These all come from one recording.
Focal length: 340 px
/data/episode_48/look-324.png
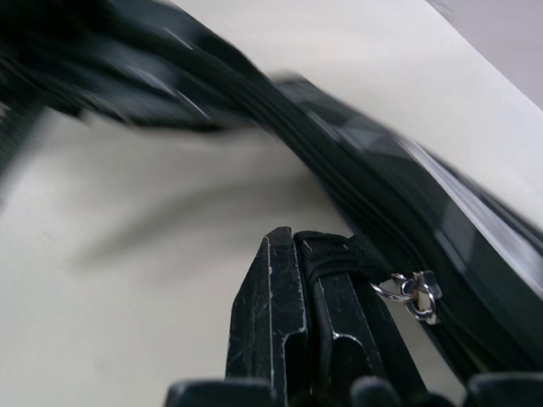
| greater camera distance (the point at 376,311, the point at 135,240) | The point at 135,240. |
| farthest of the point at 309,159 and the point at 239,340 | The point at 309,159. |
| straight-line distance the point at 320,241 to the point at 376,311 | 0.9 inches. |
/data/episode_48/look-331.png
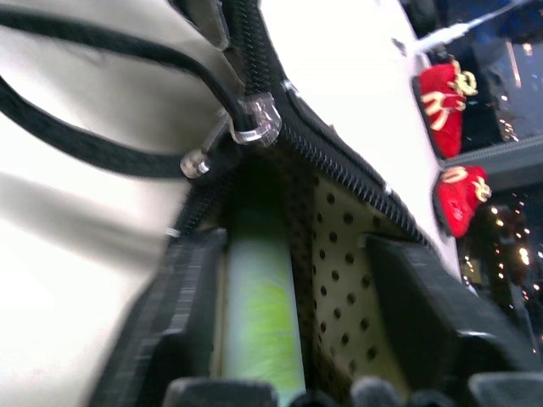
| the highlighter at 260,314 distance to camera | 3.7 inches. |
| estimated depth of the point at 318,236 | 4.2 inches. |
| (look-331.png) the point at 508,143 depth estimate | 32.6 inches. |
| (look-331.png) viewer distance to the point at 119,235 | 5.2 inches. |
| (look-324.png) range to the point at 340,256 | 2.9 inches. |
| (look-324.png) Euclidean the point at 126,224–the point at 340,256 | 4.7 inches. |
